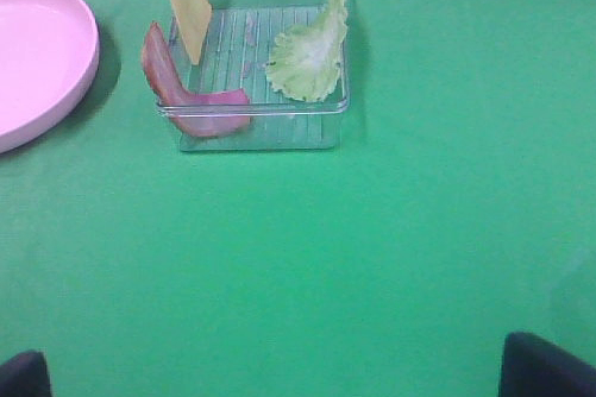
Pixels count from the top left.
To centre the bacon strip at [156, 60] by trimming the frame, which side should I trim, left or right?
right
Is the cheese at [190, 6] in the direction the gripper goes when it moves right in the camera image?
no
